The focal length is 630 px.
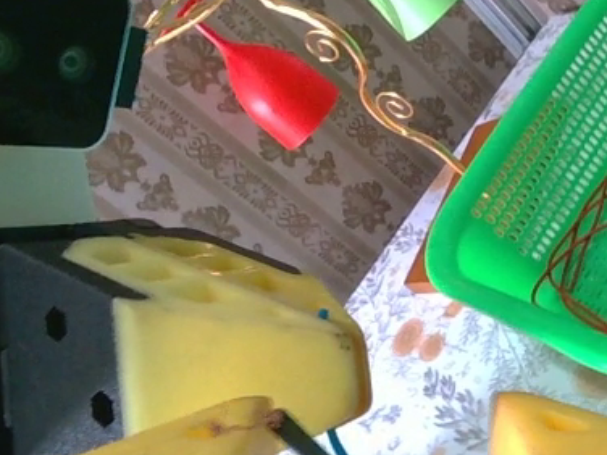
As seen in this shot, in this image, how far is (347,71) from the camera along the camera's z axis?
2.512 ft

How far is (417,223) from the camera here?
70.1 centimetres

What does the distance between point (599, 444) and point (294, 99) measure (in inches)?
22.25

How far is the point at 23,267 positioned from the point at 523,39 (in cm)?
80.4

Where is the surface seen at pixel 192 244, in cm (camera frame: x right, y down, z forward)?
(-2.5, 0.4, 15.0)

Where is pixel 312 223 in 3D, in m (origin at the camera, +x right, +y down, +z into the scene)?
(0.012, -0.006, 0.783)

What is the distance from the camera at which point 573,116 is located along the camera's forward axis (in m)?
0.477

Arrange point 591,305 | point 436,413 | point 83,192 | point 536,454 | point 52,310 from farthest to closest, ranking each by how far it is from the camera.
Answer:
point 436,413, point 591,305, point 83,192, point 52,310, point 536,454

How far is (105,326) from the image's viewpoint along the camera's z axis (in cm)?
10.6

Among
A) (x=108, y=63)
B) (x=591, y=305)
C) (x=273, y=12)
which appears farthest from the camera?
(x=273, y=12)

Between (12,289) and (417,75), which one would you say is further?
(417,75)

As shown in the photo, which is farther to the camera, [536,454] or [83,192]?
[83,192]

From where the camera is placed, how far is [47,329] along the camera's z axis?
118 millimetres

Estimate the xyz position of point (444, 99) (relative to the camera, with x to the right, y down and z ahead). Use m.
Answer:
(0.187, -0.170, 0.812)

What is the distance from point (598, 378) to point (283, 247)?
44.5cm

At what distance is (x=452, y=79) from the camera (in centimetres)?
81.2

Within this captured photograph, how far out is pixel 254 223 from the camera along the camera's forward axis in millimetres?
761

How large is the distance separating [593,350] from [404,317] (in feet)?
1.079

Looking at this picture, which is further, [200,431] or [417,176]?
[417,176]

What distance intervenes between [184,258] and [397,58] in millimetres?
698

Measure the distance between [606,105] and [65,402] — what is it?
18.96 inches

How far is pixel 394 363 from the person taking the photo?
579 millimetres

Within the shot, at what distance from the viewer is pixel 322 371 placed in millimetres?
105
